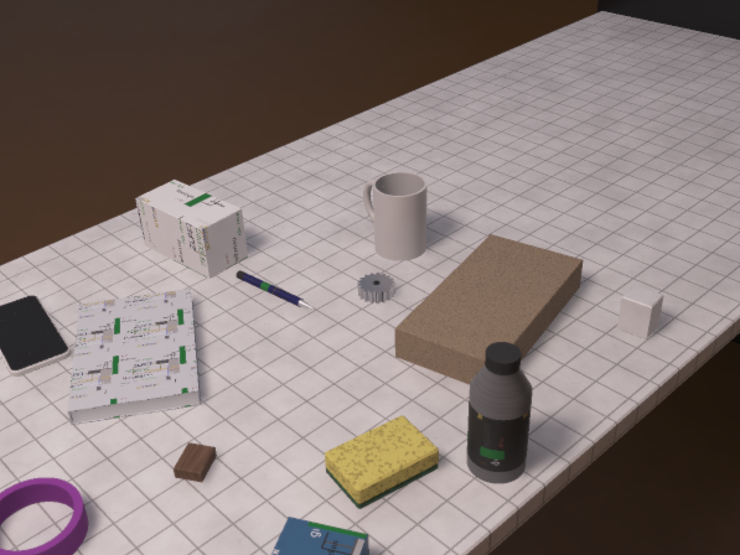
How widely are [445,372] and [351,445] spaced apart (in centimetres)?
16.1

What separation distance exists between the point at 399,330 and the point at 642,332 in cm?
26.7

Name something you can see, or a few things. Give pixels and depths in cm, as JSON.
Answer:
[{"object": "gear", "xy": [376, 288], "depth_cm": 105.9}, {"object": "pen", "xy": [272, 289], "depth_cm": 107.4}]

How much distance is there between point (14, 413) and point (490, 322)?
0.511 metres

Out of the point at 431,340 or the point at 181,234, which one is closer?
the point at 431,340

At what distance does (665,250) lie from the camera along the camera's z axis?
1137mm

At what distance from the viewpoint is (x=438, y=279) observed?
1.099 m

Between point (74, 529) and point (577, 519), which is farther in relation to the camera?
point (577, 519)

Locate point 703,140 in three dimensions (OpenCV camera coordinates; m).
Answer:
(0.512, -0.211, 1.398)

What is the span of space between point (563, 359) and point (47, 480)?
536 mm

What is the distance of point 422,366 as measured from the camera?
95.6cm

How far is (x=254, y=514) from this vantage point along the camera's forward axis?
0.790 meters

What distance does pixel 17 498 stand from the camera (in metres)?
0.794

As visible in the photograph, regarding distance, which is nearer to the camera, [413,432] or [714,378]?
[413,432]

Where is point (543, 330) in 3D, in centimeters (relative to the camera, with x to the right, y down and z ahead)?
(19.2, 5.9, 99.8)

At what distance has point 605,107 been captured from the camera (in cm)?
151.9

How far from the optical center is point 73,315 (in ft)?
3.467

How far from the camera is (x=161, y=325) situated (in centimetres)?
100.3
